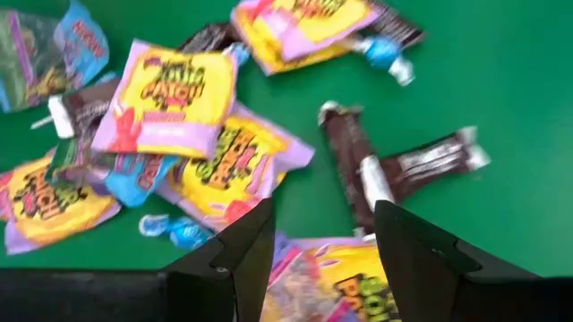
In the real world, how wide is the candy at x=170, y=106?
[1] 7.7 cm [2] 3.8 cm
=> [1]
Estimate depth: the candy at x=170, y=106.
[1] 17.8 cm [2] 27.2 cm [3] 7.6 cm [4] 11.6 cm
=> [1]
